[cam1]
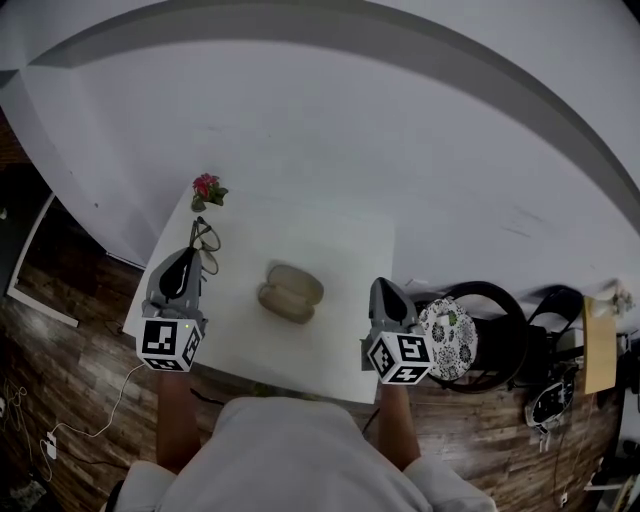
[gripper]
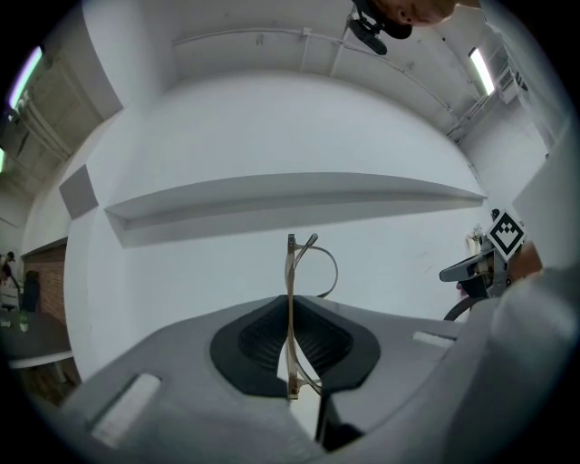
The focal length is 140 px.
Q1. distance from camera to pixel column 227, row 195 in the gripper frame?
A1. Roughly 0.533 m from the viewpoint.

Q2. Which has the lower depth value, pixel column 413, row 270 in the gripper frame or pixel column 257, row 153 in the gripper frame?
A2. The nearer one is pixel column 257, row 153 in the gripper frame.

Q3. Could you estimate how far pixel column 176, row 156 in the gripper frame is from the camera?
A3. 0.440 m.

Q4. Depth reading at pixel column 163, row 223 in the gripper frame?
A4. Looks like 0.514 m.

